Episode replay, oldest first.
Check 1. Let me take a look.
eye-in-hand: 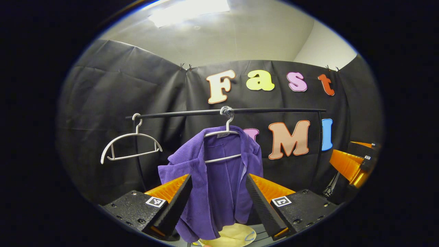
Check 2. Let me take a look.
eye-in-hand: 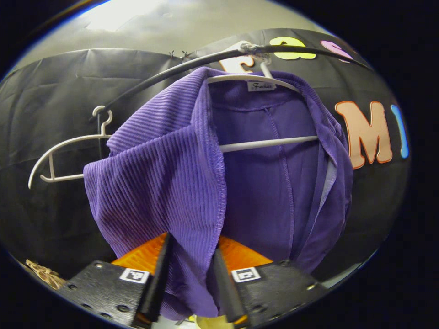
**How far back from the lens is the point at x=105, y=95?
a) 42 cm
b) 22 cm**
a)

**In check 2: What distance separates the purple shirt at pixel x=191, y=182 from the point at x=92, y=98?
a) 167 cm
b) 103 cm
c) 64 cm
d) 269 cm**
c)

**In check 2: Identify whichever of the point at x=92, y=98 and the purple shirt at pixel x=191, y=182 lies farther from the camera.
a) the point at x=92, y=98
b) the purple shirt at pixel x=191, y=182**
a)

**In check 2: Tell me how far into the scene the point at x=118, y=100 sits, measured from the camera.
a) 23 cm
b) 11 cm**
a)

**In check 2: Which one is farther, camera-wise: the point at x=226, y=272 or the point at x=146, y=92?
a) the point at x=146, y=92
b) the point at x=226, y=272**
a)

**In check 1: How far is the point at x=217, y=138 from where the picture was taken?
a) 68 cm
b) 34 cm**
b)

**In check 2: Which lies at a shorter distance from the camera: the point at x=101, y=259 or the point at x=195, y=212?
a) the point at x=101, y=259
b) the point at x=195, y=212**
b)

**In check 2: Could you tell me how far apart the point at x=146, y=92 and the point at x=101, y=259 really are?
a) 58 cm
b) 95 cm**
b)

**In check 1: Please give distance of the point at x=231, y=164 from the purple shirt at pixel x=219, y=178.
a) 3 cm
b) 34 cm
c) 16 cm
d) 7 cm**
d)

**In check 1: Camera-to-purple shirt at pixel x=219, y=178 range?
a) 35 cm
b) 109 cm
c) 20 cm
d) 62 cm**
a)

